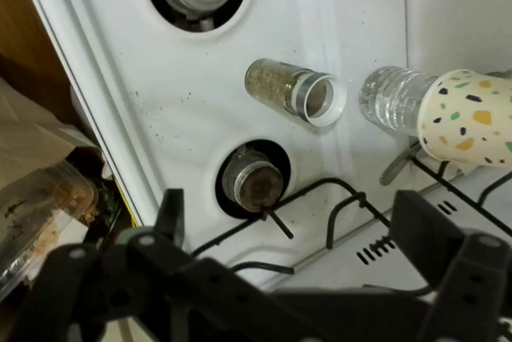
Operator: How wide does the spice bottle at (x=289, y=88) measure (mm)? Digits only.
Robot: 43
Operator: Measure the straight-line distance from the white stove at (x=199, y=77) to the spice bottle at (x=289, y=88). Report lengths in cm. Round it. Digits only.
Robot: 9
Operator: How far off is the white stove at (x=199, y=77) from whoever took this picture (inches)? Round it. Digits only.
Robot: 15
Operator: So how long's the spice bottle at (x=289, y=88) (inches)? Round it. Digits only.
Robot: 4
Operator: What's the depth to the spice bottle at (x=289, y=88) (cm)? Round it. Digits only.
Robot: 34
